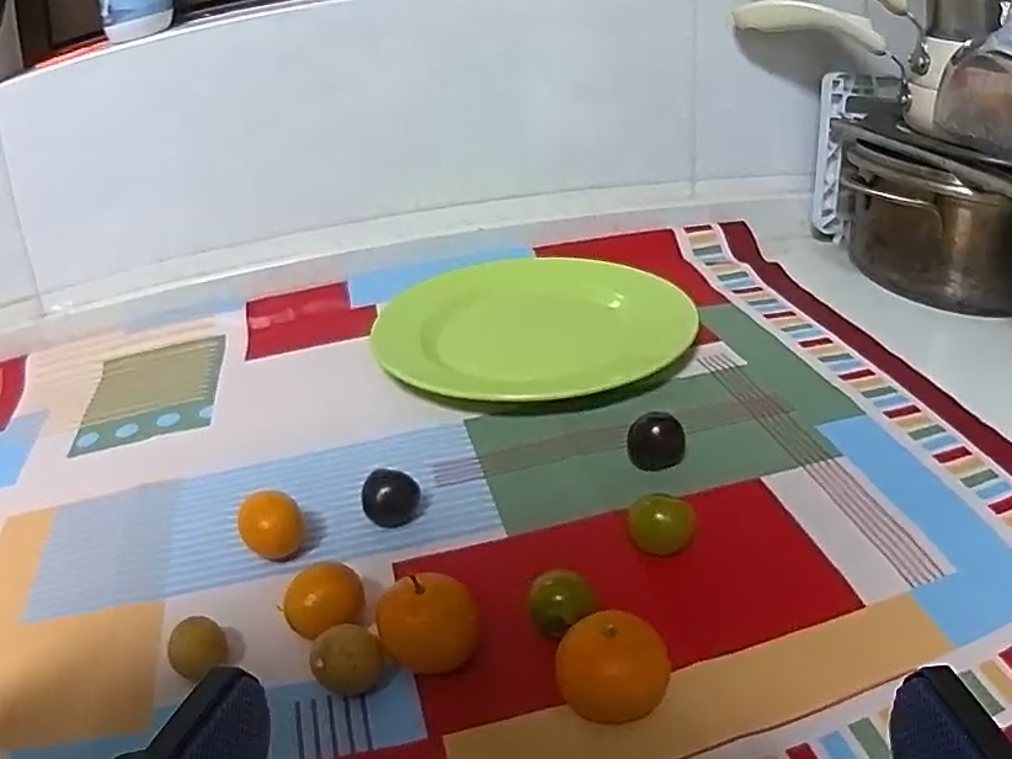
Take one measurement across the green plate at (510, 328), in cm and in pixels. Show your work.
Actual span ≈ 21.7 cm
Edge pixels: (373, 330), (696, 330)
Apparent span = 696 - 373 = 323 px
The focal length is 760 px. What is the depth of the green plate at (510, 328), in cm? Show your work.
Depth = focal length · actual span / apparent span = 760 · 21.7 / 323 = 51.1 cm
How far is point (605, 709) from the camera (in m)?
0.249
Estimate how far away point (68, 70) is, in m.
0.429
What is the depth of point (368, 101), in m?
0.530
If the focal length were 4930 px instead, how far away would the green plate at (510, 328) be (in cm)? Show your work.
Depth = focal length · actual span / apparent span = 4930 · 21.7 / 323 = 331.2 cm
